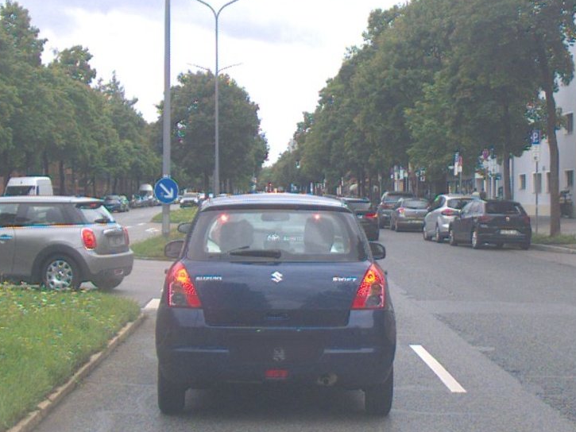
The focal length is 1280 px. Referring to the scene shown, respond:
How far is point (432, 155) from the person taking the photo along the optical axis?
193 ft

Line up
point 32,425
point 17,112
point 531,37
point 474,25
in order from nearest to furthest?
point 32,425 < point 474,25 < point 531,37 < point 17,112

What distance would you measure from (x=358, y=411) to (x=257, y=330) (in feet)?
3.02

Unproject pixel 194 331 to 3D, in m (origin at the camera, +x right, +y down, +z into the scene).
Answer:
(-0.62, 0.73, 8.58)

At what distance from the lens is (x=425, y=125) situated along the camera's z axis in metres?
57.5

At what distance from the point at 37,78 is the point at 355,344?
68.5 meters

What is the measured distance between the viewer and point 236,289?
28.2ft

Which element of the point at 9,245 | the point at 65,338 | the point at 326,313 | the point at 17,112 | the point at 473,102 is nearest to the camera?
the point at 326,313

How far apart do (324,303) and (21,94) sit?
68.5 metres

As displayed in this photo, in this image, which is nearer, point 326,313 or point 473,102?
point 326,313

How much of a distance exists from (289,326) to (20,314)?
193 inches

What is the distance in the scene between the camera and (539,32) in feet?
122

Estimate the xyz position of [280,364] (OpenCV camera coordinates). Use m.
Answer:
(-0.05, 0.93, 8.53)

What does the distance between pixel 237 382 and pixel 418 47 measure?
5590 cm

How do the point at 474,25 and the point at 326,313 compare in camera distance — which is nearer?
the point at 326,313

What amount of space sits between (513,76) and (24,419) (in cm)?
3471

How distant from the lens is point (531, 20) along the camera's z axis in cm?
3705

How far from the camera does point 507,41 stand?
3709 cm

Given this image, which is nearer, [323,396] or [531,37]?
[323,396]

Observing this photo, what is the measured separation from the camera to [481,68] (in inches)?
1575

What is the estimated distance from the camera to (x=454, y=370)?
37.3 feet

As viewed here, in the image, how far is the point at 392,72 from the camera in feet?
208

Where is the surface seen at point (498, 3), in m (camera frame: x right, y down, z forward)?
(6.20, -5.95, 37.49)
